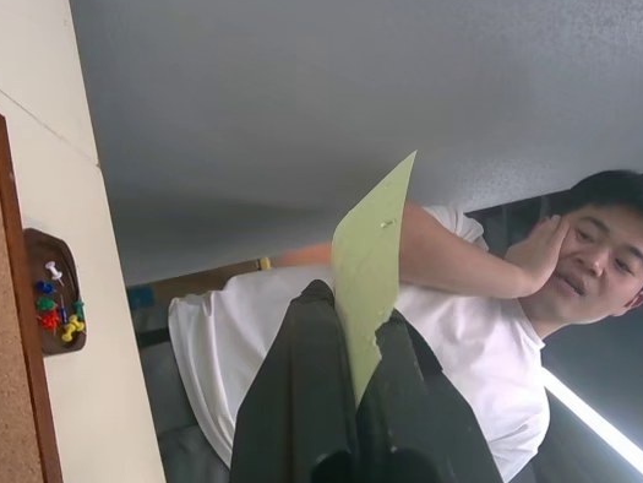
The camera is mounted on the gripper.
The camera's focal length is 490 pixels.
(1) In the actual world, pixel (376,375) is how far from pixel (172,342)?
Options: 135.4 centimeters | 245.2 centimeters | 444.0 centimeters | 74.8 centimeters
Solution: 74.8 centimeters
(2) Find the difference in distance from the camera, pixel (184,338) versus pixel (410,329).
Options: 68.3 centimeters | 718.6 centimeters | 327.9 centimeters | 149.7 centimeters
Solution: 68.3 centimeters
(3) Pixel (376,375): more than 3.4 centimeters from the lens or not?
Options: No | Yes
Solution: Yes
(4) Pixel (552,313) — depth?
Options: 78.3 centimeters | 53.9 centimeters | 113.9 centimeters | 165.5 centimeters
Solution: 78.3 centimeters
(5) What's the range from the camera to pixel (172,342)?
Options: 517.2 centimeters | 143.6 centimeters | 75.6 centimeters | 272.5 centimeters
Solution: 75.6 centimeters
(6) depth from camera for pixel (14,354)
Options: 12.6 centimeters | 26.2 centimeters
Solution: 26.2 centimeters
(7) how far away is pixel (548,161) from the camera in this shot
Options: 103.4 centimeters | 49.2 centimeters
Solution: 103.4 centimeters
